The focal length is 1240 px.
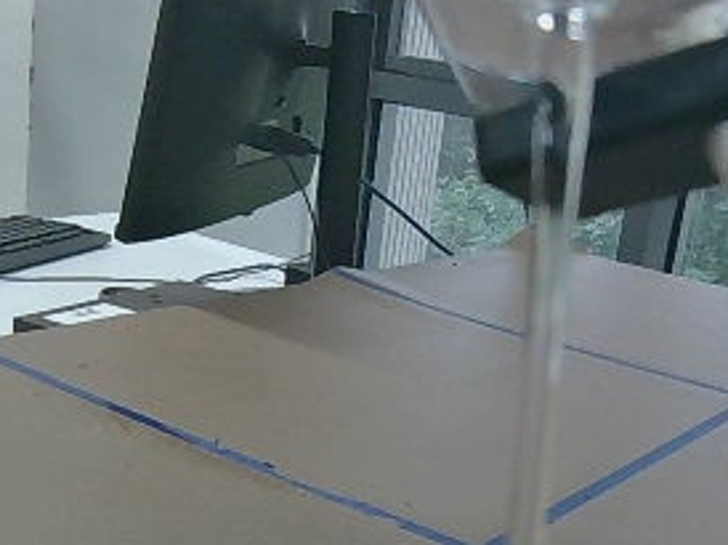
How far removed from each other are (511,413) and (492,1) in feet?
2.284

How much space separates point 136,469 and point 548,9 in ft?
1.801

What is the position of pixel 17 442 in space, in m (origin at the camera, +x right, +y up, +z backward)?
(-0.185, -0.091, -0.655)

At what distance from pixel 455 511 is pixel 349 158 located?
672 mm

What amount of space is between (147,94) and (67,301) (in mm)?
431

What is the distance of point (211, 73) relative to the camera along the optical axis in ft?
3.458

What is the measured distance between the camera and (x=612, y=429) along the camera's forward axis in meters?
0.801

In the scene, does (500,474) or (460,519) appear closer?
(460,519)

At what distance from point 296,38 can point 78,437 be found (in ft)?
2.143

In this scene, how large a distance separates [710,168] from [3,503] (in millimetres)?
506

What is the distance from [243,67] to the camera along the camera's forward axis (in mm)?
1121

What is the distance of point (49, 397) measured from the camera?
727mm

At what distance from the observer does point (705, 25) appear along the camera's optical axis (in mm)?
125

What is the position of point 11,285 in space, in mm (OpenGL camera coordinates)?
(-391, -16, -1382)

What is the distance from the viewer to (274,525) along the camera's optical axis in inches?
23.28

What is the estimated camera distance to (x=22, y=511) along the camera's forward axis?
571mm

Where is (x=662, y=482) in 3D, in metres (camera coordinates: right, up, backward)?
(0.176, -0.123, -0.716)

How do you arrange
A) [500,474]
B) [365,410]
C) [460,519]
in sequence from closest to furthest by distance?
1. [460,519]
2. [500,474]
3. [365,410]

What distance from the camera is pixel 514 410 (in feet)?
2.671

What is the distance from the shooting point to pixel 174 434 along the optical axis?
69.3cm

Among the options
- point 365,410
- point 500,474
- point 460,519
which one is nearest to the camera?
point 460,519
